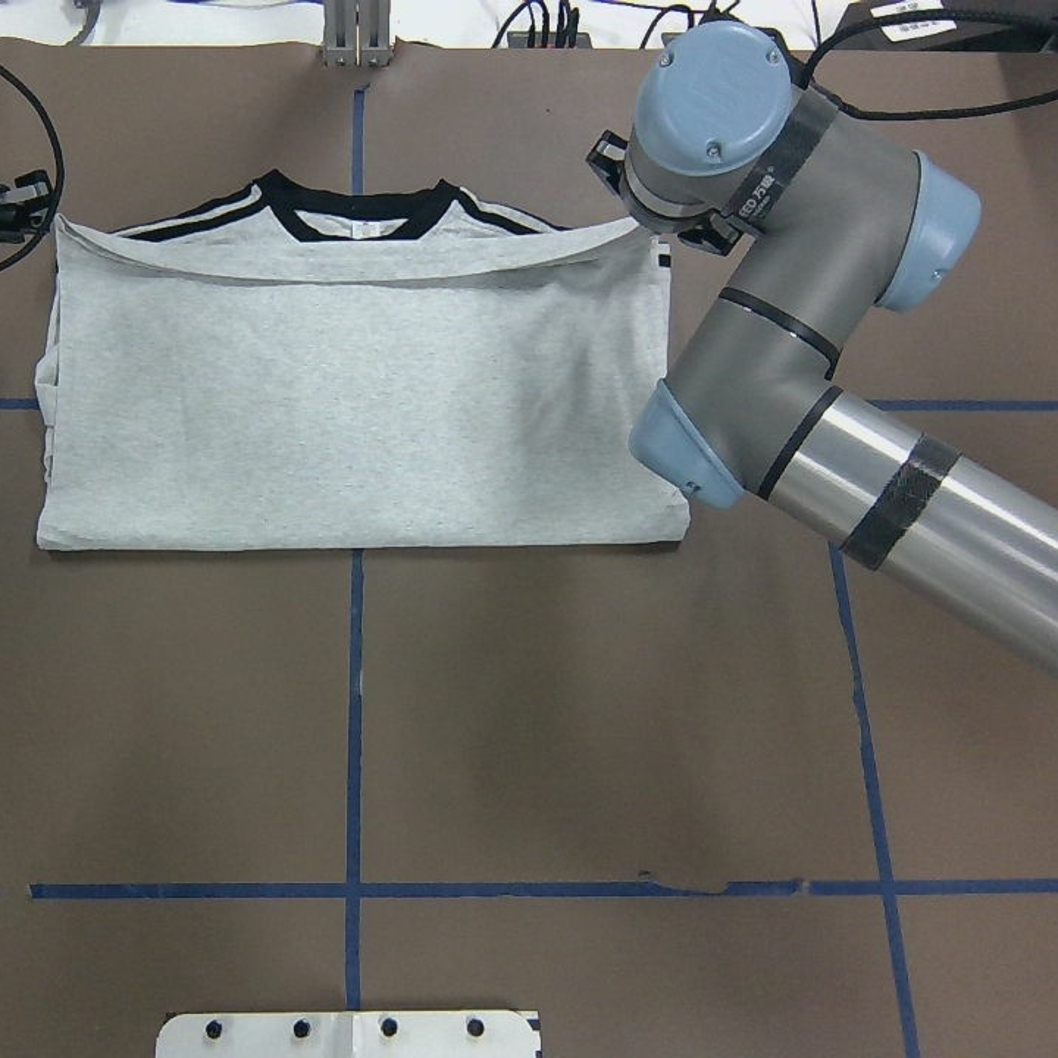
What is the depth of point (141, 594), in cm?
83.4
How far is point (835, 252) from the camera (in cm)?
55.4
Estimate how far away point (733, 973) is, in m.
0.74
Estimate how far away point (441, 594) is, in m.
0.84
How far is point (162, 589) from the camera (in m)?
0.84
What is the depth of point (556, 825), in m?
0.78
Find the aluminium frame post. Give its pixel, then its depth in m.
(356, 33), 0.991 m
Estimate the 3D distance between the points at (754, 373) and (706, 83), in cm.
15.5
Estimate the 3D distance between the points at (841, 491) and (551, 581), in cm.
31.7
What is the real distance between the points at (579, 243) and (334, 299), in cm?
22.6
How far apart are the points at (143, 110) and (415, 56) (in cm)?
27.6
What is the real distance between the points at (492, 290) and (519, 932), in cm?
54.4
